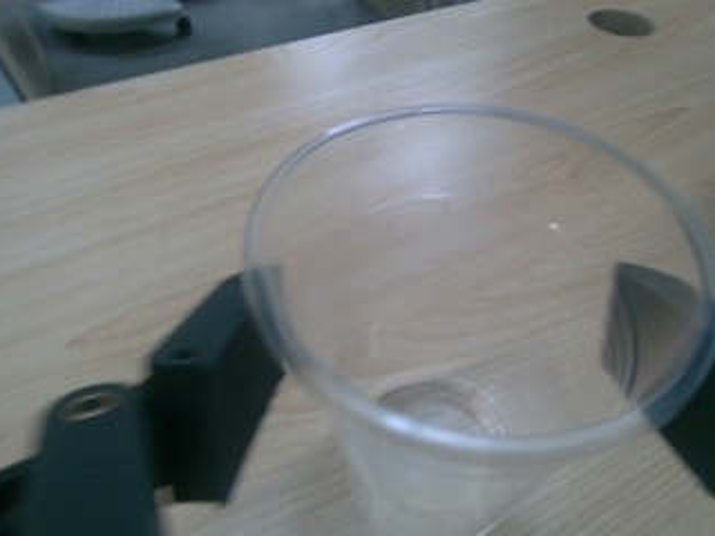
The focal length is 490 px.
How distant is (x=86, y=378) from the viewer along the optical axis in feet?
0.55

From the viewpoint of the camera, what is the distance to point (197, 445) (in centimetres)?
7.3

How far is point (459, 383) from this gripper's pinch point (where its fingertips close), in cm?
5.8

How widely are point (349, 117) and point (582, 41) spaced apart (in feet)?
0.61

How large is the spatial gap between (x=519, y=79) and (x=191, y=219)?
21.2cm

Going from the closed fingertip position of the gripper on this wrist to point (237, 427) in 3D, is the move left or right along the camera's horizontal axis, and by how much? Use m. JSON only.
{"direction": "left", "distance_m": 0.038}

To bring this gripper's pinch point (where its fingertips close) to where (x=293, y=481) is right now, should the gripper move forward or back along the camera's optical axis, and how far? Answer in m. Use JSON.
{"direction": "forward", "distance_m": 0.031}

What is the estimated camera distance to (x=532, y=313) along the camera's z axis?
0.17 metres

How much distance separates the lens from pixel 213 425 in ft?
0.24

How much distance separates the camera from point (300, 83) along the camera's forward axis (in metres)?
0.30

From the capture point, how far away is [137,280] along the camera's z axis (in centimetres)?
19.7

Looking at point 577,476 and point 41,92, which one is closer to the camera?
point 577,476

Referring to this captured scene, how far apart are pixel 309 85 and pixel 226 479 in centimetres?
25.9

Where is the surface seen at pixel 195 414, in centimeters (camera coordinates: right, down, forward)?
(-2.3, 2.1, 7.1)

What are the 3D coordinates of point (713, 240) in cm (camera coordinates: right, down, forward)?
(15.5, -1.2, 19.8)

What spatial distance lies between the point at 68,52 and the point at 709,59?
184.9cm

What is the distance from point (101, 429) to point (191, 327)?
0.067ft

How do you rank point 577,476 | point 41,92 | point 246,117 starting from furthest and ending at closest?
point 41,92 > point 246,117 > point 577,476

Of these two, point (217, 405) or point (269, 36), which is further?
point (269, 36)

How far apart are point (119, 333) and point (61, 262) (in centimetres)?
4.9

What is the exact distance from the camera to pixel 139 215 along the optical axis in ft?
0.73

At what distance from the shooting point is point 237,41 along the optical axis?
5.504ft

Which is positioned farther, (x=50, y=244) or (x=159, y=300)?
(x=50, y=244)

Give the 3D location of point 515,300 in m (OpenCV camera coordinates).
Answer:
(0.059, 0.012, 0.177)

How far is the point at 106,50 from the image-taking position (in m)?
1.64

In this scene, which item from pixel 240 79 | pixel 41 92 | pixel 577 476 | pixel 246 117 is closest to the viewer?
pixel 577 476

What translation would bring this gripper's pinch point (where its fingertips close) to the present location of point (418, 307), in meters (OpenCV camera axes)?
(0.004, 0.007, 0.064)
